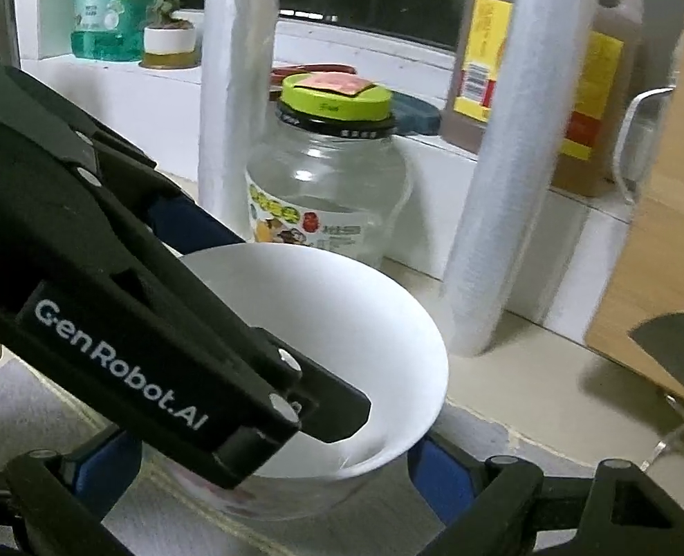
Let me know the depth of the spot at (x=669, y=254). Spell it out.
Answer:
Twenty-five centimetres.
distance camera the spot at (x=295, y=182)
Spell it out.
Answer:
Thirty-two centimetres.
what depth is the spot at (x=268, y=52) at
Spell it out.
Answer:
Thirty-five centimetres.
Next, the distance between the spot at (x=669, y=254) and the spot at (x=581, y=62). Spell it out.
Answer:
Twelve centimetres.
